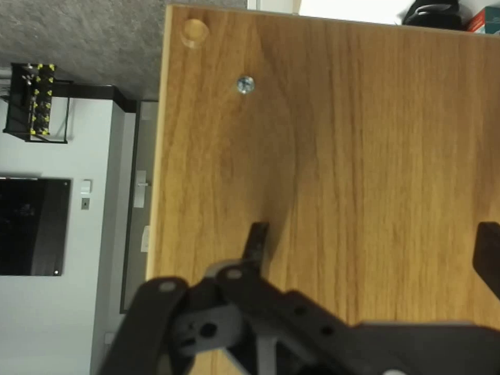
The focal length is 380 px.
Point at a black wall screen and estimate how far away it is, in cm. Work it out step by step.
Pixel: (13, 224)
Edge pixels: (15, 176), (15, 275)
Apparent span = 275 - 176 = 99 px
Physical span: about 80.6 cm
Distance = focal length * physical span / apparent span = 380 * 80.6 / 99 = 309.4 cm
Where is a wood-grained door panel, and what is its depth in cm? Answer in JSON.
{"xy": [403, 129], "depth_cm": 17.7}
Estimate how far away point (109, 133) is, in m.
3.37
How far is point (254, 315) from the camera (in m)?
0.10
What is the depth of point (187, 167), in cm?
16.0
